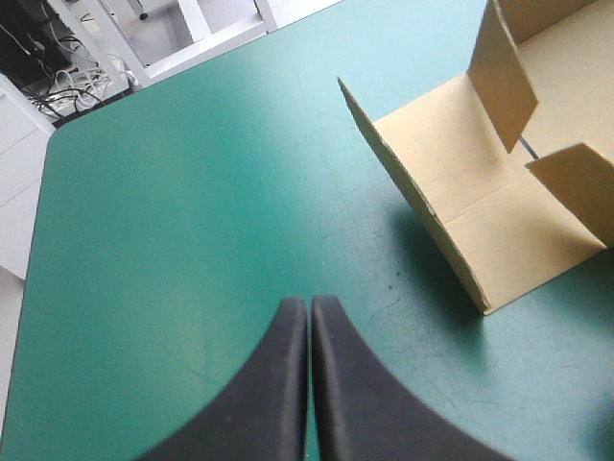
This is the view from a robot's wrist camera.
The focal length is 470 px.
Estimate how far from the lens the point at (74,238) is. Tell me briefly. Somewhere near 0.544 m.
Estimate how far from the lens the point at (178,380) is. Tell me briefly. 0.395 m, roughly.
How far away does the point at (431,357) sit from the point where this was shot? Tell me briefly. I'd say 0.343 m.
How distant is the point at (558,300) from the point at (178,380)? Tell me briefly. roughly 0.300 m
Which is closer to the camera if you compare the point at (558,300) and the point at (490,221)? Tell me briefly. That's the point at (558,300).
